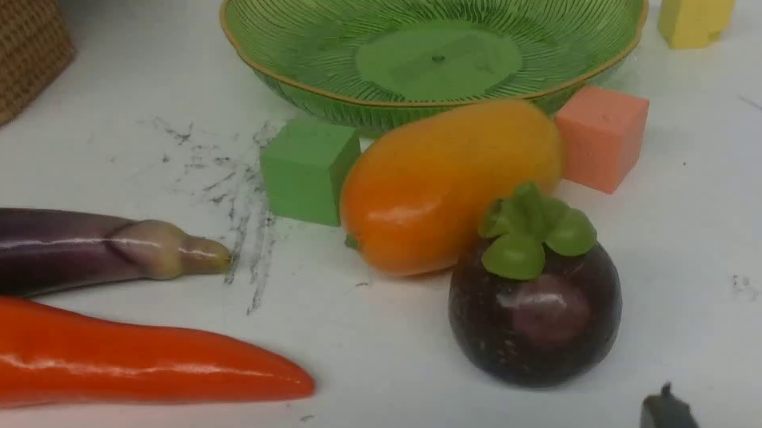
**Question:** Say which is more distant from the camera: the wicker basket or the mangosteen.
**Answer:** wicker basket

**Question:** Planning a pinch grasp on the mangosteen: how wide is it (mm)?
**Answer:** 60

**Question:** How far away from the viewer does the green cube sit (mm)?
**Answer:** 328

